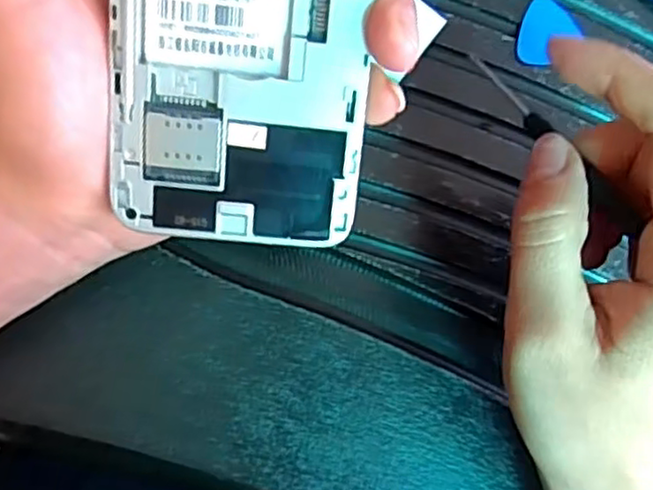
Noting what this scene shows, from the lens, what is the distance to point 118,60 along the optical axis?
6.54 inches

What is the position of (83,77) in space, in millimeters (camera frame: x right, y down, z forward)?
(-56, -39, 164)

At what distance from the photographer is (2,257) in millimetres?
188

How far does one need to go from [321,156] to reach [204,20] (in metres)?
0.043

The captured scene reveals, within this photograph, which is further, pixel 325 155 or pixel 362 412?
pixel 362 412

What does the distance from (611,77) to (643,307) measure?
0.205 ft

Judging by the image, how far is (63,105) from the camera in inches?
6.45

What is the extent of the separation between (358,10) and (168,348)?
5.99 inches

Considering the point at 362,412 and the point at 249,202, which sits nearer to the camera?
the point at 249,202

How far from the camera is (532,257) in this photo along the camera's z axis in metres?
0.184

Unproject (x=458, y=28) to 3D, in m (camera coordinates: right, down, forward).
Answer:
(0.056, -0.091, 0.288)

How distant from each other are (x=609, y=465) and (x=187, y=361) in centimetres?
15.3

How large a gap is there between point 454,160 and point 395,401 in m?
0.101

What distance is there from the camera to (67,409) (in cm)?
26.1

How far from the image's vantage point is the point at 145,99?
170 mm

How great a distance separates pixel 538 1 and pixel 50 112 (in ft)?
0.693

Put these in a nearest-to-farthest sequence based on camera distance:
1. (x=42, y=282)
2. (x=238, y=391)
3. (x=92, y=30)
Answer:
(x=92, y=30), (x=42, y=282), (x=238, y=391)

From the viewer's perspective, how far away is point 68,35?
160 millimetres

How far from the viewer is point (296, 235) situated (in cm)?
18.1

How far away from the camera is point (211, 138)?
0.172 meters

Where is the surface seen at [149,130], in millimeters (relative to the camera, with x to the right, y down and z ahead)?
(-43, -28, 171)

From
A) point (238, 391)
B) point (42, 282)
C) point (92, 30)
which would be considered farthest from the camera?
point (238, 391)

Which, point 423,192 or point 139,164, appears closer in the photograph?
point 139,164
